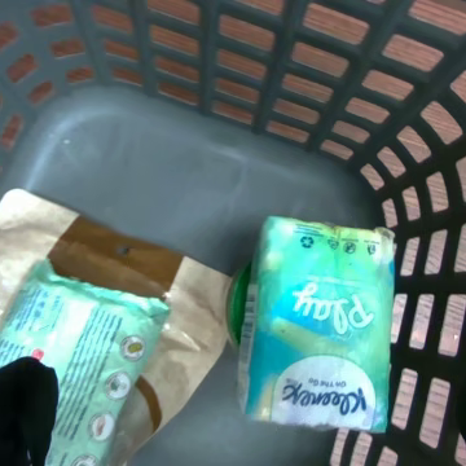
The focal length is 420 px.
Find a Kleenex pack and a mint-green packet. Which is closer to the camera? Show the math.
Kleenex pack: at (321, 289), depth: about 15.1 cm
Mint-green packet: at (86, 328), depth: about 21.2 cm
Comparison: 15.1 < 21.2
Answer: Kleenex pack
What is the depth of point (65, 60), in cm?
23.0
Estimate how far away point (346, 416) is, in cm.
14.7
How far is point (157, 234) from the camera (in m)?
0.26
